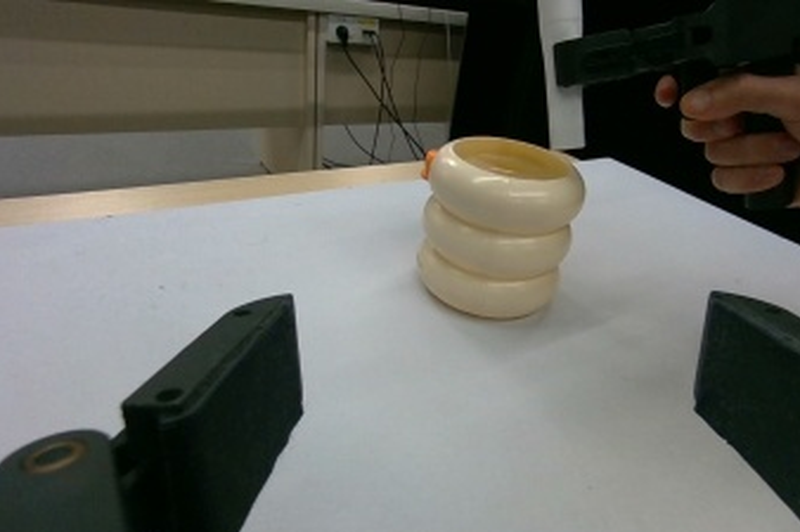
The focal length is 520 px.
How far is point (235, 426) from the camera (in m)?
0.074
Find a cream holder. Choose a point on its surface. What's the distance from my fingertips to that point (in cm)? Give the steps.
Where the fingertips would meet: pixel (503, 318), depth: about 11.4 cm
Cream holder: pixel (502, 206), depth: about 29.9 cm
Ahead = object depth - fingertip depth = 29.9 - 11.4 = 18.5 cm
Right of the fingertips: about 1.6 cm
Down from the fingertips: about -5.2 cm
Distance = sqrt(ahead^2 + right^2 + down^2) = sqrt(18.5^2 + 1.6^2 + (-5.2)^2) = 19.3 cm
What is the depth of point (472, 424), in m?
0.270
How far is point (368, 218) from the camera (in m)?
0.455
